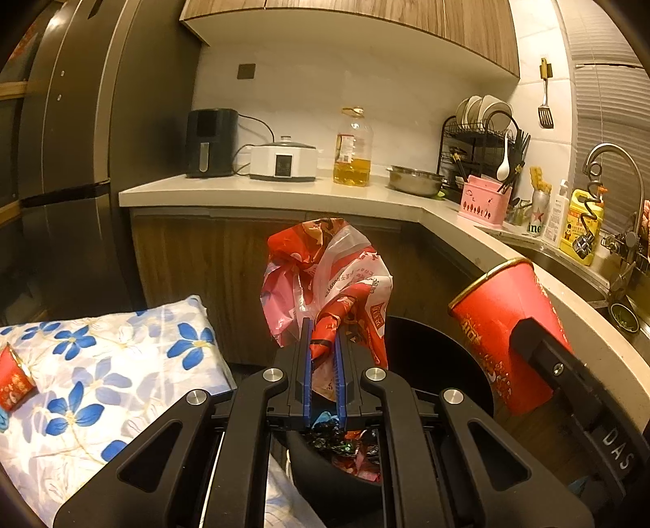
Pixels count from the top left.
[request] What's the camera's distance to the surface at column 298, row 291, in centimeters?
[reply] 14.0 cm
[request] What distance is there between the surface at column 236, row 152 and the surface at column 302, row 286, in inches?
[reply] 44.5 in
